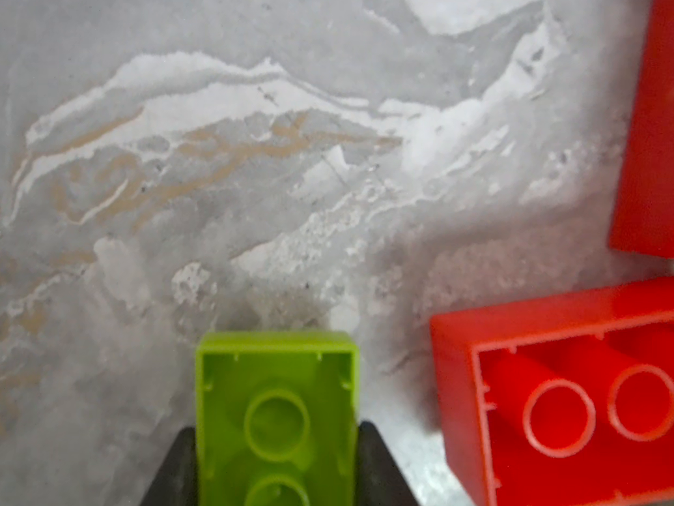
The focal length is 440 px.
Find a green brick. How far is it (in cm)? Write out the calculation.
Pixel: (276, 382)
Opposite edges: (198, 455), (354, 455)
Span in the image = 354 - 198 = 156 px
True span ≈ 3.1 cm
Depth = focal length × true span / span in the image = 440 × 3.1 / 156 = 8.7 cm
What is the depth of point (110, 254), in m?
0.10
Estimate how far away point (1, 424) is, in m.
0.10
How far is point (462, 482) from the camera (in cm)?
8.8
